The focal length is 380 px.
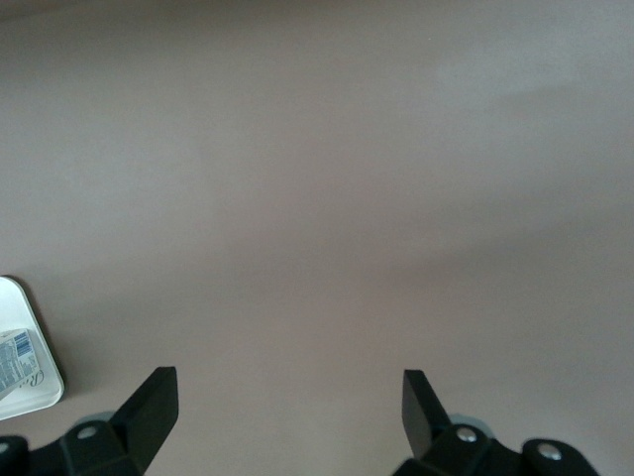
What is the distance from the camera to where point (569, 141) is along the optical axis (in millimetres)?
563

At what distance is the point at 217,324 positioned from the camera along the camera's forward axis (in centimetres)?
59.7

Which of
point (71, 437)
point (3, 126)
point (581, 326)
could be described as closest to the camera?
point (71, 437)

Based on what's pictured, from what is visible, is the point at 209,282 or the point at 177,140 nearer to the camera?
the point at 177,140

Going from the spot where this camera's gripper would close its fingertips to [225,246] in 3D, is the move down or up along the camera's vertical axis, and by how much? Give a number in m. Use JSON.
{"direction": "up", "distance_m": 0.049}

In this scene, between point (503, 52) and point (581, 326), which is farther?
point (581, 326)

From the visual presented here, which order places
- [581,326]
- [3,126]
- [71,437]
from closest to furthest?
[71,437] → [3,126] → [581,326]

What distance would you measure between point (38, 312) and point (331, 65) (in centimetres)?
57.6

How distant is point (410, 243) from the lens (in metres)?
0.583

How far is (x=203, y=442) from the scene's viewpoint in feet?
2.069

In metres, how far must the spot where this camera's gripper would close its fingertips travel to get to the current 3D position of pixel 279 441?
0.549

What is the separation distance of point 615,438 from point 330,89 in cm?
74.9

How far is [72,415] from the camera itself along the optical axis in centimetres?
61.6

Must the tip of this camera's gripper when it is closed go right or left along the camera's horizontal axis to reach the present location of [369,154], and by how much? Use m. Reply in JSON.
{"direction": "right", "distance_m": 0.083}

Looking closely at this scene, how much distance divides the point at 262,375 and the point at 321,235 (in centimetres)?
24.6

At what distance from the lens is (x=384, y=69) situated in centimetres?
53.9

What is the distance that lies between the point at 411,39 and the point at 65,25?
1.555 ft

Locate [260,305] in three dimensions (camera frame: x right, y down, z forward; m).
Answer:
(-0.092, 0.102, 0.593)

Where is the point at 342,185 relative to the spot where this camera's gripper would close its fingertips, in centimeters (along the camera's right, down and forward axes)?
(4.4, -13.9, 40.2)

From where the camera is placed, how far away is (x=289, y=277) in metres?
0.587

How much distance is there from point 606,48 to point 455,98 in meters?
0.226

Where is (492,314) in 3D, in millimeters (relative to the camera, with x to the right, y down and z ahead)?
(276, 120, 607)

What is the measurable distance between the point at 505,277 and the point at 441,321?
0.122 metres

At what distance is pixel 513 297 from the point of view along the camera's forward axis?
60.3cm

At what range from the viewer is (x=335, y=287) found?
592mm

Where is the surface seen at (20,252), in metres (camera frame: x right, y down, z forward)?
(-0.448, 0.019, 0.568)

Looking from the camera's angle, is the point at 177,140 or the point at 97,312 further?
the point at 97,312
